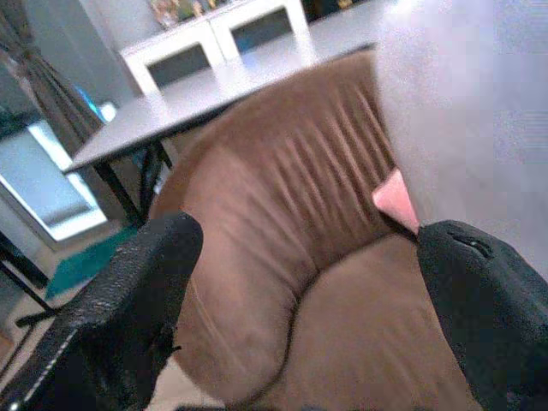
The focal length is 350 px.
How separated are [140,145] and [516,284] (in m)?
0.888

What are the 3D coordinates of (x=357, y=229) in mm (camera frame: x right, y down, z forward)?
(167, 52, 755)

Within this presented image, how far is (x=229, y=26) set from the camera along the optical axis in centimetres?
135.3

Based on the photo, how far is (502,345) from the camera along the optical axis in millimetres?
67

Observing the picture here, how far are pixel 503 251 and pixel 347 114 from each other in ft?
2.244

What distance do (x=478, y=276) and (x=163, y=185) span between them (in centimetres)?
64.4

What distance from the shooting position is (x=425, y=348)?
53.1 cm

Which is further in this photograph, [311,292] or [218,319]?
[311,292]

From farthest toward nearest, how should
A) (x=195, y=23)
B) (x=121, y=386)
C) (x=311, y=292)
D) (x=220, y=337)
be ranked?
(x=195, y=23)
(x=311, y=292)
(x=220, y=337)
(x=121, y=386)

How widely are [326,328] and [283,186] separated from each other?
28.2 cm

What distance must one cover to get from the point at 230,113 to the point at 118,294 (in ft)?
2.338

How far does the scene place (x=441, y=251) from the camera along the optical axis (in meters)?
0.088

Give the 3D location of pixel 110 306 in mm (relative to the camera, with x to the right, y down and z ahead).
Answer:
(-30, 18, 62)

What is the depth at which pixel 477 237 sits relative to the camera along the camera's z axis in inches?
3.16

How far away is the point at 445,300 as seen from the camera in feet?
0.288

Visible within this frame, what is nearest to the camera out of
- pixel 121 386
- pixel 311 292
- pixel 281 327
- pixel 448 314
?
pixel 121 386

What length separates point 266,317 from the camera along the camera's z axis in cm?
59.3

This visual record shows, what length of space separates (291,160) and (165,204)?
0.258m

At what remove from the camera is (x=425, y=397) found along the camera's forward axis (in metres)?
0.478

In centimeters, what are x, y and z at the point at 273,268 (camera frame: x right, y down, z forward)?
(-1.2, 12.0, 65.7)

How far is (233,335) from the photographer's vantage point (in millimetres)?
526

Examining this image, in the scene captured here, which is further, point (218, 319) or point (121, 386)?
point (218, 319)

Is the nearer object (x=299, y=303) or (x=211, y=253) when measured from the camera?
(x=211, y=253)
